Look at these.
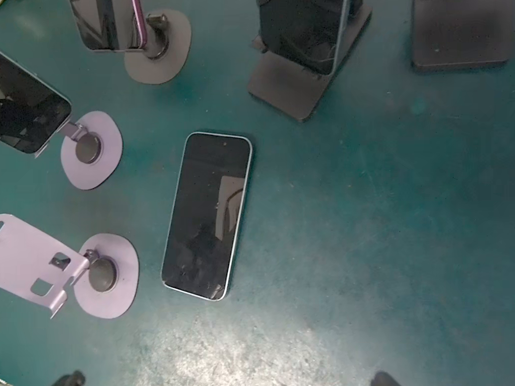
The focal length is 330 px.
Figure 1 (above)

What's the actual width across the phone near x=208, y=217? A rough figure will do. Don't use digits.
seven centimetres
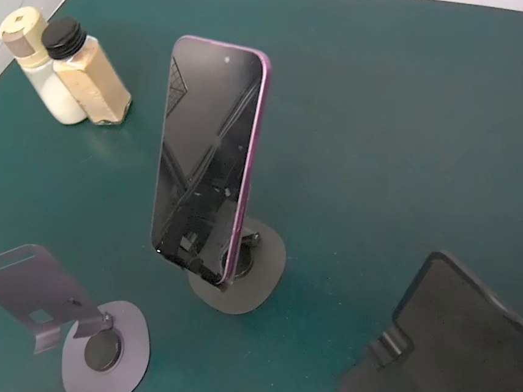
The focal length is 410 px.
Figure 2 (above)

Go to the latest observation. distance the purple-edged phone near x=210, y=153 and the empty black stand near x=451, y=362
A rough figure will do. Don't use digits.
eighteen centimetres
